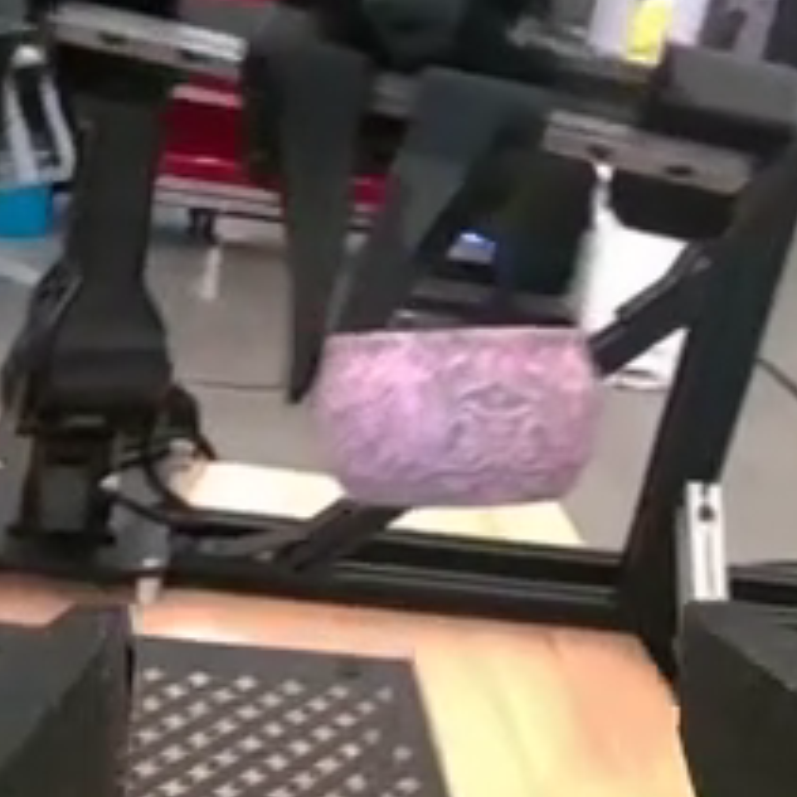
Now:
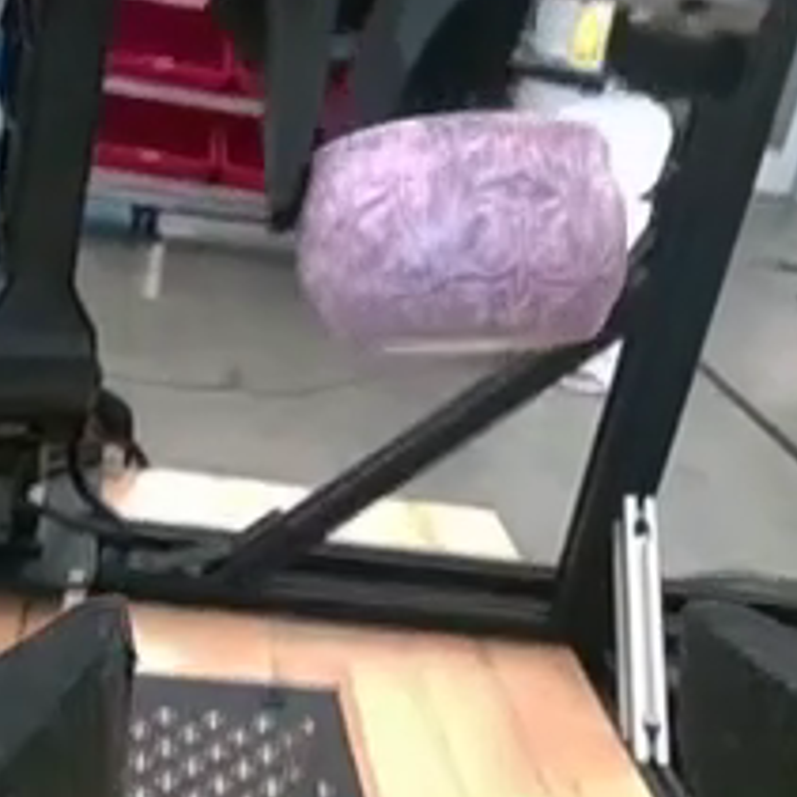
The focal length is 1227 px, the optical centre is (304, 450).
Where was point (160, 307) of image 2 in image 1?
[217, 309]
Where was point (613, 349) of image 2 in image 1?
[674, 342]
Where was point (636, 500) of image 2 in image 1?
[700, 487]
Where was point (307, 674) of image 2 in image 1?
[380, 649]
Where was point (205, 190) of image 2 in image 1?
[259, 193]
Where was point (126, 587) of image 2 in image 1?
[195, 572]
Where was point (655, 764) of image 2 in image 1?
hidden
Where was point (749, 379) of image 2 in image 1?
out of view
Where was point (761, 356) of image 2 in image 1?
out of view
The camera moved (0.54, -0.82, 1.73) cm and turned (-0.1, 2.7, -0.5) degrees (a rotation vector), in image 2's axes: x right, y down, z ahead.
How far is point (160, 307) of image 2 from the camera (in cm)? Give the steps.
Match in image 1: (217, 309)
Lens distortion: small
Corrected for the turn = (217, 309) rotated by (0.1, -2.7, 0.5) degrees = (160, 305)
Parallax in y = 305 - 307 = -2 px, too small to triangulate
Estimated depth ~ 413.3 cm
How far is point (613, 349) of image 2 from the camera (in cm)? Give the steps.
Match in image 1: (674, 342)
Lens distortion: small
Corrected for the turn = (674, 342) rotated by (0.1, -2.7, 0.5) degrees = (613, 344)
Parallax in y = 344 - 349 = -5 px, too small to triangulate
Estimated depth ~ 70.4 cm
